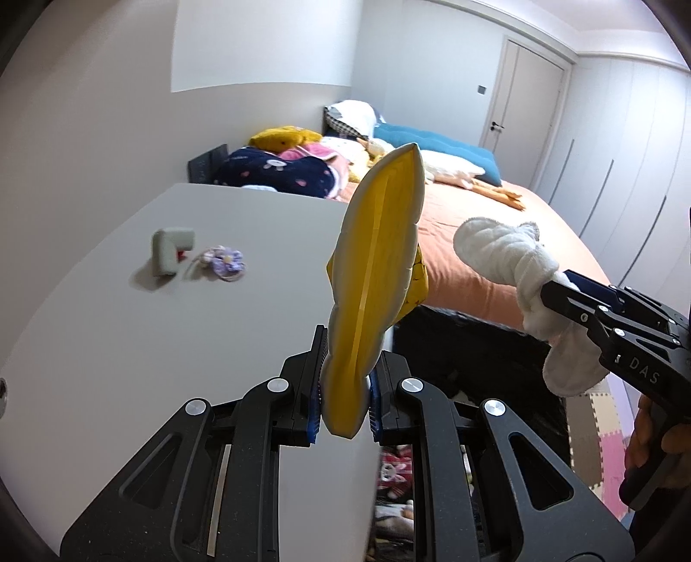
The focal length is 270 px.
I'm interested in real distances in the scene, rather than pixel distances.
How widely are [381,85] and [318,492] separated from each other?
304.8 centimetres

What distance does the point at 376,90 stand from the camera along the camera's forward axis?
7.556ft

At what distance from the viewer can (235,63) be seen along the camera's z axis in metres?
0.52

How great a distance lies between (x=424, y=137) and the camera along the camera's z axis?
1772 mm

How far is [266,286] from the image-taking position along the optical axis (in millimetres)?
299

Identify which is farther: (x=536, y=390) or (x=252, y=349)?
(x=536, y=390)

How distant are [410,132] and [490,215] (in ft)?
3.28

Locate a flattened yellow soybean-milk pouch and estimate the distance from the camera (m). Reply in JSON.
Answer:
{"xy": [375, 268], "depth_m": 0.074}

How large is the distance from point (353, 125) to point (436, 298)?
135.2 cm

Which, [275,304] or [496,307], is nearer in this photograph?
[275,304]

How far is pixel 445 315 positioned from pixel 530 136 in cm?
325.6

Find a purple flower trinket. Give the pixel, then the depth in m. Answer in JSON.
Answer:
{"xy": [225, 261], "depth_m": 0.300}

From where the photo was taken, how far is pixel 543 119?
2.10 m

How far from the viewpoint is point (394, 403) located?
0.07m

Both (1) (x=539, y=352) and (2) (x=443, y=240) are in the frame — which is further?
(2) (x=443, y=240)

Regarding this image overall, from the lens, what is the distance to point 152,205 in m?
0.42

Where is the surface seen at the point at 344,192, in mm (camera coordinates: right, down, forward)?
(-11, -386, 1190)

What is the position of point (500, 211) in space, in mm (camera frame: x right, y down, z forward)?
(888, -373, 1333)

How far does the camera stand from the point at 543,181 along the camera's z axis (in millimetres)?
2471
